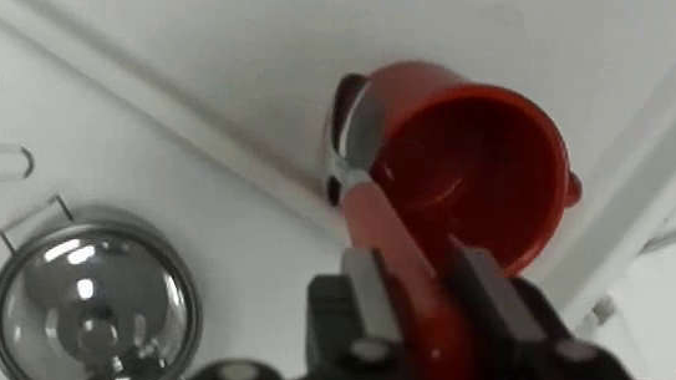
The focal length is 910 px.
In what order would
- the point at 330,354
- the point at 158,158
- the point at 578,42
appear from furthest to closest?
1. the point at 578,42
2. the point at 158,158
3. the point at 330,354

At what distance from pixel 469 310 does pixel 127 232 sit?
10.62 inches

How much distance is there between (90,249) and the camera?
0.398 metres

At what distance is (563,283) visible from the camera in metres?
0.473

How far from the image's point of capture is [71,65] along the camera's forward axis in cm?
38.1

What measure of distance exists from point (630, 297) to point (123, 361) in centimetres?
25.9

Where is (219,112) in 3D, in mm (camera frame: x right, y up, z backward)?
(-55, 36, -423)

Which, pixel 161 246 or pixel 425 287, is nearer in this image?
pixel 425 287

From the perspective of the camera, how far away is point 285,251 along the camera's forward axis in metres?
0.452

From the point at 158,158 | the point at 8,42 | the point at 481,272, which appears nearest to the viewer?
the point at 481,272

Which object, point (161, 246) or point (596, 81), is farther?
point (596, 81)

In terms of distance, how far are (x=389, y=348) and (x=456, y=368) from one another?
0.024 m

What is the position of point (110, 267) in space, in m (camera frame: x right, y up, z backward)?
(-0.102, -0.035, -0.401)

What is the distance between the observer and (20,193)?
41.4cm

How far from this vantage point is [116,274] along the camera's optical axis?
0.402 m

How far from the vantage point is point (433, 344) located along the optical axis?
0.149m

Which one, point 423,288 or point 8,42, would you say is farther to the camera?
point 8,42

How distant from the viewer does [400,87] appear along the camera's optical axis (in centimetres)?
39.0

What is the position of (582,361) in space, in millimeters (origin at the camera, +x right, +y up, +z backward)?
(34, -24, -130)

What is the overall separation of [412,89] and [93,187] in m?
0.155

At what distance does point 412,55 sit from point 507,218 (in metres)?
0.089

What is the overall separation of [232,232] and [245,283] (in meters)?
0.028

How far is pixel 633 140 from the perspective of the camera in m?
0.476
